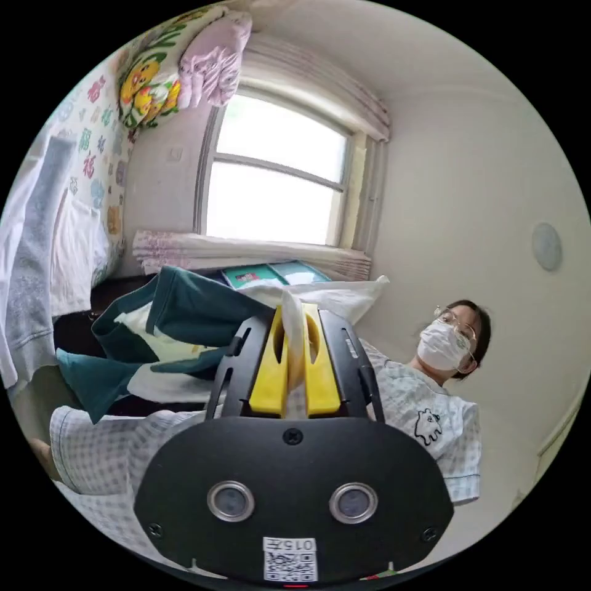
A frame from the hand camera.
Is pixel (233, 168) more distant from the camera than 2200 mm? No
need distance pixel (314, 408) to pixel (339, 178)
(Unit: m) They're about 2.342 m apart.
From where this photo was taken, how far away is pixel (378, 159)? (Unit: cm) Close to 156.6 cm.
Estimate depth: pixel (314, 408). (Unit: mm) I'd estimate 60 mm.
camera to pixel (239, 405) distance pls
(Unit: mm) Around 60 mm.
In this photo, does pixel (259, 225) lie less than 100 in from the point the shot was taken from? Yes
